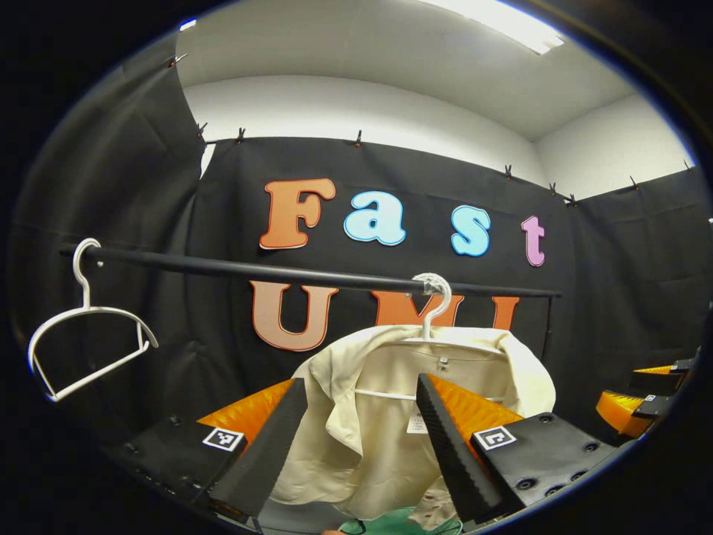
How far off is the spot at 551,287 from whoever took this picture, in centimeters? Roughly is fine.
88 cm.
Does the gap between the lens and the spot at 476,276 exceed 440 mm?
Yep.
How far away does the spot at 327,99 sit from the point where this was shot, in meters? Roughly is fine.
1.33 m.
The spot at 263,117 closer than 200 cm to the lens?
Yep.
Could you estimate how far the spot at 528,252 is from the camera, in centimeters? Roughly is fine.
90 cm.
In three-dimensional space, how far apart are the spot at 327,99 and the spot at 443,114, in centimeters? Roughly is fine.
105 cm.
